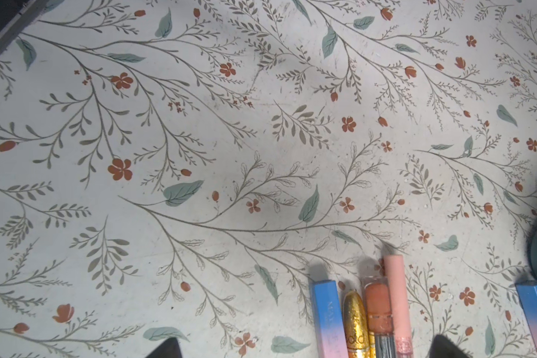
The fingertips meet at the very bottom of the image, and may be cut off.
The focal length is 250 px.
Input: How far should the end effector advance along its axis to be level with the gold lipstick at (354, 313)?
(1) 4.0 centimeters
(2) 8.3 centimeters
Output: 2
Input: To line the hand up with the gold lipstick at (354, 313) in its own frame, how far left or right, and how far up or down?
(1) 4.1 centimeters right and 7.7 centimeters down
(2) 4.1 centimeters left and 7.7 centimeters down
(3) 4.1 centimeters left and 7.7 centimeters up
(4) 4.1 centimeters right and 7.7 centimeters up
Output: 1
